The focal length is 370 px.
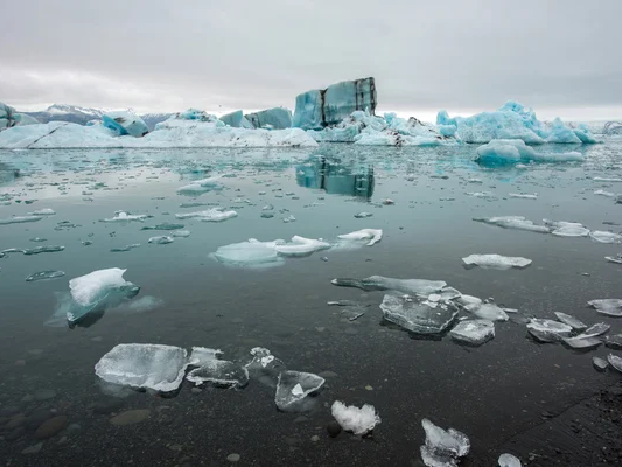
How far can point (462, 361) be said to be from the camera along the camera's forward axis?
7.18ft

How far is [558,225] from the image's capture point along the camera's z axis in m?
5.17

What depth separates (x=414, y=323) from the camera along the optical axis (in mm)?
2599

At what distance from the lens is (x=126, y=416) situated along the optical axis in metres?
1.82

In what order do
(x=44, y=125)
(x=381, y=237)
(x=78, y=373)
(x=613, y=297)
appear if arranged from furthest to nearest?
(x=44, y=125)
(x=381, y=237)
(x=613, y=297)
(x=78, y=373)

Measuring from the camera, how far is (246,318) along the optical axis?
2712 mm

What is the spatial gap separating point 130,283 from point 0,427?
1.61m

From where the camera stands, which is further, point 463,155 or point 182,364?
point 463,155

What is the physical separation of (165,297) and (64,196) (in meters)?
6.41

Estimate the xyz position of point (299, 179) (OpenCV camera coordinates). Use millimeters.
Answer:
(-341, -1609, 10986)

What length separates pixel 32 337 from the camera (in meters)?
2.47

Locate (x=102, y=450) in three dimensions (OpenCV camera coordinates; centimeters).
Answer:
(-90, 93, 162)

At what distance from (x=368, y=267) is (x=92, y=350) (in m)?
2.38

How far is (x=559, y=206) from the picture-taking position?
6792mm

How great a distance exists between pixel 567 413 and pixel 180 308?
2.50 m

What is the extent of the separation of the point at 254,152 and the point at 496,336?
83.6 feet

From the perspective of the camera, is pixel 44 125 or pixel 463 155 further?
pixel 44 125

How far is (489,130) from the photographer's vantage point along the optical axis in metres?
31.6

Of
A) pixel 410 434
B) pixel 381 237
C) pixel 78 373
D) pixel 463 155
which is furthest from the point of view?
pixel 463 155

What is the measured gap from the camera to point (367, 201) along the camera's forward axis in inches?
288

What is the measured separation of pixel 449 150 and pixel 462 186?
20.8 metres

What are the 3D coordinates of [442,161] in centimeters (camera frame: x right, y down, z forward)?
(637, -347, 1776)

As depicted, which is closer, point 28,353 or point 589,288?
point 28,353
